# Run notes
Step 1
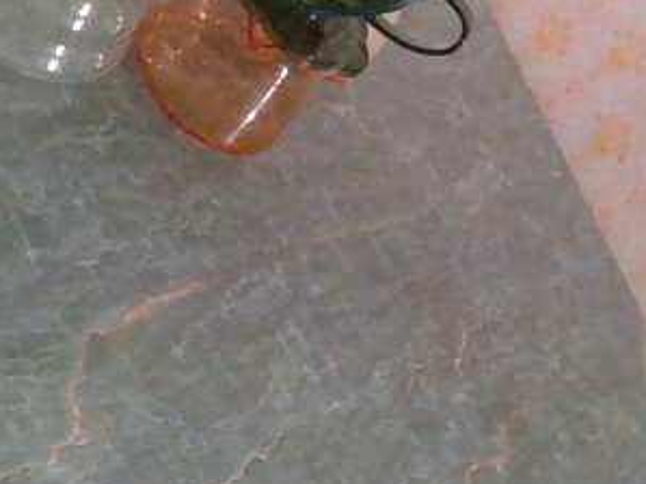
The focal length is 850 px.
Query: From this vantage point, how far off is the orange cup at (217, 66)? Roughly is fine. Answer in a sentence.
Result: Measured from the camera, the orange cup at (217, 66) is 44 cm away.
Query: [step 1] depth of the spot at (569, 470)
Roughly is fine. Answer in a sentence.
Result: The spot at (569, 470) appears at a camera distance of 58 cm.
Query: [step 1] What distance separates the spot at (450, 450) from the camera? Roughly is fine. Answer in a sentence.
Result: By my estimate, the spot at (450, 450) is 50 cm from the camera.
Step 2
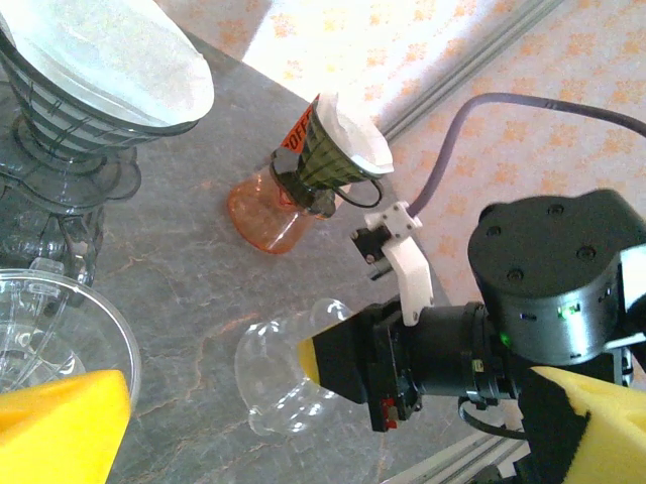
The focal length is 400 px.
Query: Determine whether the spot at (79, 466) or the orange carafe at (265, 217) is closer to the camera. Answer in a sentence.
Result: In this photo, of the spot at (79, 466) and the orange carafe at (265, 217), the one closer to the camera is the spot at (79, 466).
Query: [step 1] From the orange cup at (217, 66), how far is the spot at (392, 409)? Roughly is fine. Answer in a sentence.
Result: In the real scene, the orange cup at (217, 66) and the spot at (392, 409) are separated by 21 cm, point to point.
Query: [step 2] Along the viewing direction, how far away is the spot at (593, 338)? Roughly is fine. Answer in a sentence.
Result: The distance from the camera to the spot at (593, 338) comes out to 17 cm.
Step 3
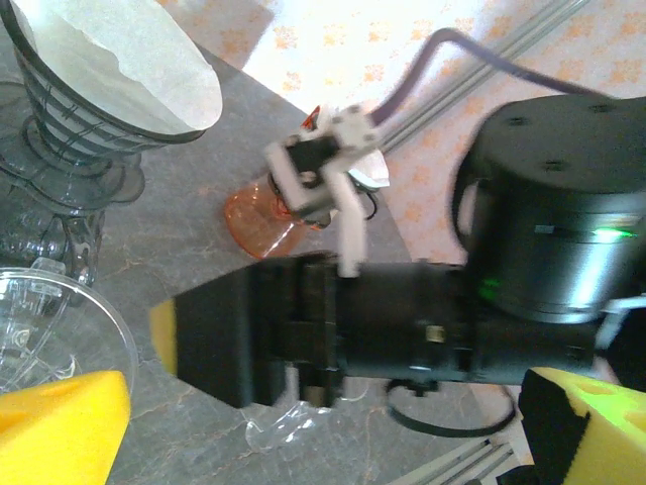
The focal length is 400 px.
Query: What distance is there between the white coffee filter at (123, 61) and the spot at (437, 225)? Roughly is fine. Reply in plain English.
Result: Straight-line distance, the white coffee filter at (123, 61) to the spot at (437, 225): 84 cm.
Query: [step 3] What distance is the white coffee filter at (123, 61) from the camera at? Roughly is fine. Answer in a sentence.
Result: The white coffee filter at (123, 61) is at a depth of 19 cm.
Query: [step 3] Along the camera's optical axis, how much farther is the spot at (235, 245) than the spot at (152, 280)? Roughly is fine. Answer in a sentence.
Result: The spot at (235, 245) is farther from the camera than the spot at (152, 280) by 11 cm.
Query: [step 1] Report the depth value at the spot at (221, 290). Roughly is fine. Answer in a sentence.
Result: The z-distance from the camera to the spot at (221, 290) is 43 cm.
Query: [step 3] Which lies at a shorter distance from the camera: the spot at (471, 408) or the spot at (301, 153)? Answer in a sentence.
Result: In the comparison between the spot at (471, 408) and the spot at (301, 153), the closer to the camera is the spot at (301, 153).
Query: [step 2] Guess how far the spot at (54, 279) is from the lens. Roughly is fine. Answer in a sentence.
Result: The range from the camera to the spot at (54, 279) is 21 cm.
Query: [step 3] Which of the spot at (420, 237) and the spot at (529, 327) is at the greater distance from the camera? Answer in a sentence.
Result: Of the two, the spot at (420, 237) and the spot at (529, 327), the farther is the spot at (420, 237).
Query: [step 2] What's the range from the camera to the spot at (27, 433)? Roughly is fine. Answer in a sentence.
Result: The spot at (27, 433) appears at a camera distance of 6 cm.
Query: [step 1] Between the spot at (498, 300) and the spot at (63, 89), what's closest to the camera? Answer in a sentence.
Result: Between the spot at (63, 89) and the spot at (498, 300), the nearer to the camera turns out to be the spot at (63, 89).
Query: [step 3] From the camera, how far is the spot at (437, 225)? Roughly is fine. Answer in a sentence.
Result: The camera sees the spot at (437, 225) at a depth of 94 cm.
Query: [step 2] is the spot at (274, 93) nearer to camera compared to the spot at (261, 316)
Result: No.
